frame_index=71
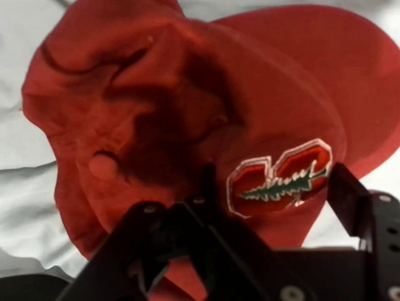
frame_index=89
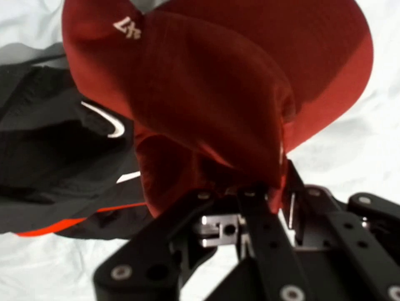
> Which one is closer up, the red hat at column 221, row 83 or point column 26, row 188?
the red hat at column 221, row 83
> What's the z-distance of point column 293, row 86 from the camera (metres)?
0.149 m
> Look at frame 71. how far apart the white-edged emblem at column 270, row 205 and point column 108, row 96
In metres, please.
0.089 m
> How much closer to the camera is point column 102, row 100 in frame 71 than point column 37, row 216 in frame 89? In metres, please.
0.172 m
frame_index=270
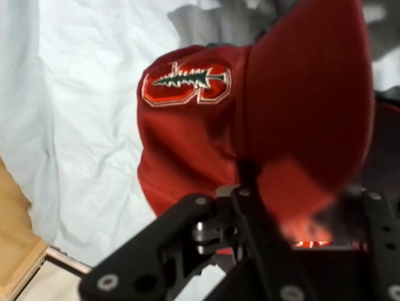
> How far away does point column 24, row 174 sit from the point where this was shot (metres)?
0.579 m
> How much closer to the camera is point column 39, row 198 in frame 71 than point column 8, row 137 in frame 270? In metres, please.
0.222 m
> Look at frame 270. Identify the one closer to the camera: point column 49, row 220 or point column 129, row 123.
point column 129, row 123
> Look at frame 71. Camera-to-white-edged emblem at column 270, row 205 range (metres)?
0.143 m
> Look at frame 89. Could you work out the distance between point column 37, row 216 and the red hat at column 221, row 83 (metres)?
0.259 m
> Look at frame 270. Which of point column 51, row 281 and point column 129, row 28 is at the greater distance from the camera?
point column 51, row 281
